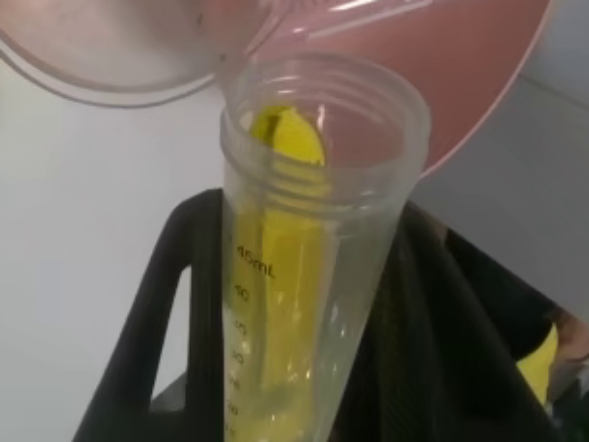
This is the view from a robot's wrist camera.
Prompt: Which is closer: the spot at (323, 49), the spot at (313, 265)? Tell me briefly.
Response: The spot at (313, 265), it seems.

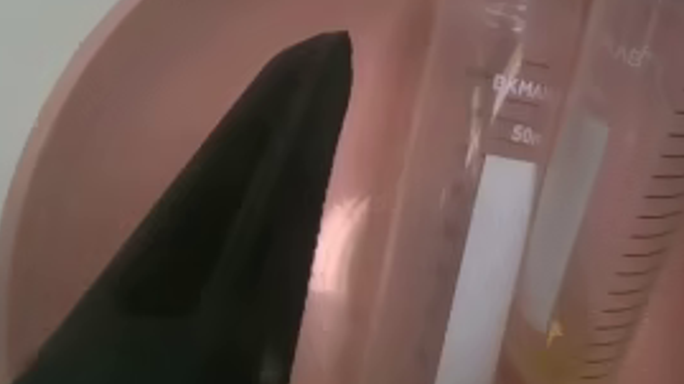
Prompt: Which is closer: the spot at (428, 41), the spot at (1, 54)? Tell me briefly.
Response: The spot at (428, 41), it seems.

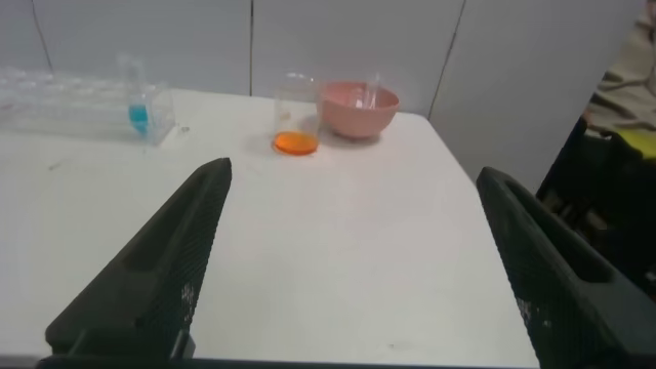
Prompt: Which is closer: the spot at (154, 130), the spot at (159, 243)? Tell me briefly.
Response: The spot at (159, 243), it seems.

